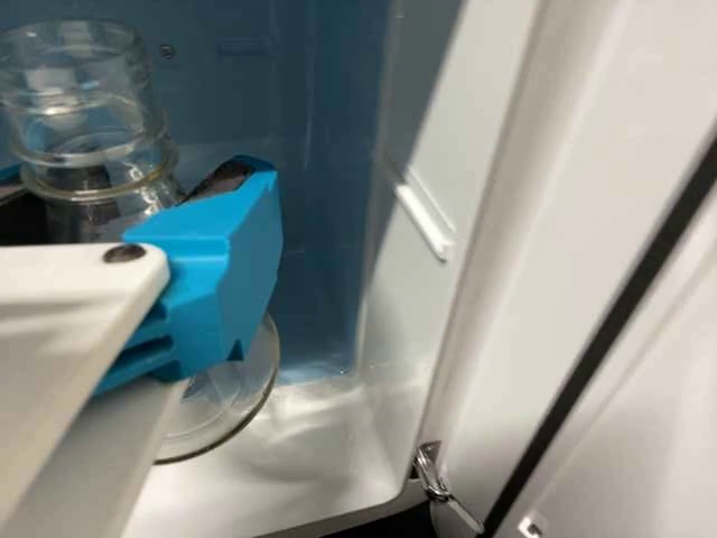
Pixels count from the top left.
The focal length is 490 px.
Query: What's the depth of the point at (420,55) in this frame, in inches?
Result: 6.2
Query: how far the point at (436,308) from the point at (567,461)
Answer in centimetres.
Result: 6.6
